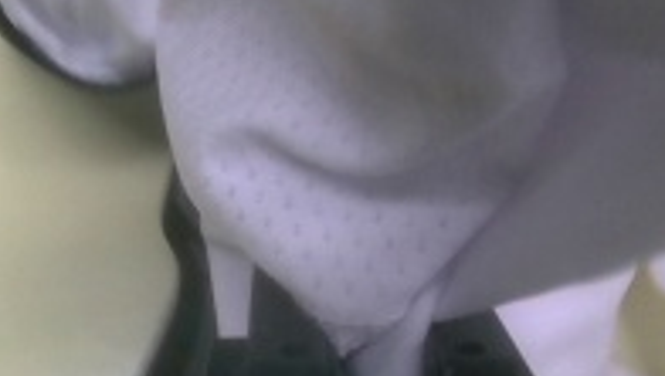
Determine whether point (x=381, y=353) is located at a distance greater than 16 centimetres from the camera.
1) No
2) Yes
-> 1
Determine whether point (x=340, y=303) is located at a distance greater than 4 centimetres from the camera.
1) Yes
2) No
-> 1
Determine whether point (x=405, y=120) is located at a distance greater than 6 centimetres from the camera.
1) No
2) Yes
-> 2
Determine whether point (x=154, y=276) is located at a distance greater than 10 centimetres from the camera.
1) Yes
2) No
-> 1
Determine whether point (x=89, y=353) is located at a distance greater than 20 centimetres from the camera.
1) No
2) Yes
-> 1
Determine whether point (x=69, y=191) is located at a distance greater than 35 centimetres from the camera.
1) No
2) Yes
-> 1
